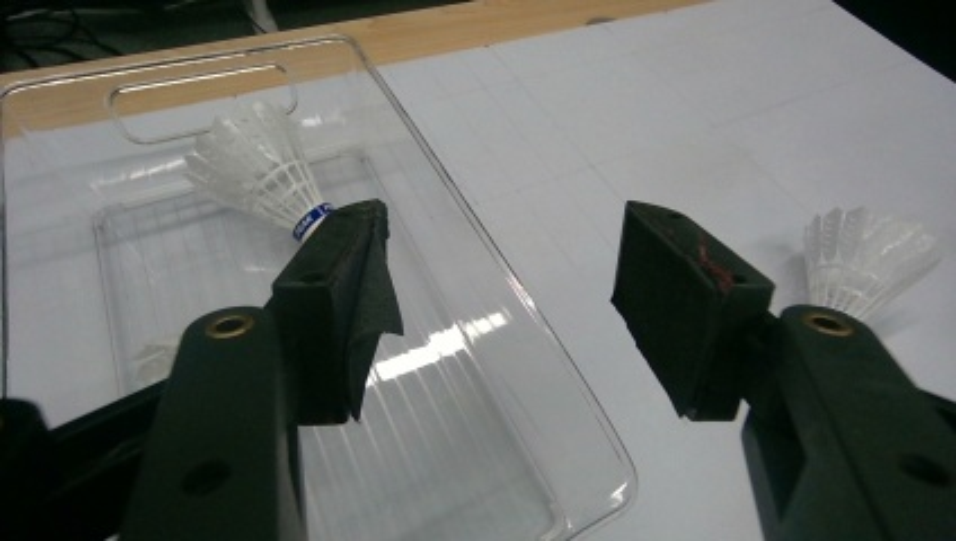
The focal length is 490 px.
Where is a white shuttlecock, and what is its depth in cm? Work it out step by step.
Position in the image: (246, 163)
Endpoints: (233, 206), (298, 140)
Size in the image = √((298 − 233)² + (206 − 140)²) = 93 px
Physical size ≈ 4.6 cm
Distance = focal length × physical size / size in the image = 490 × 4.6 / 93 = 24.2 cm
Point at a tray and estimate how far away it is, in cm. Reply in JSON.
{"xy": [479, 456], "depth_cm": 21.7}
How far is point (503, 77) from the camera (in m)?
0.380
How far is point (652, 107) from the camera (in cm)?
38.3
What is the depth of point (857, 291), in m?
0.257
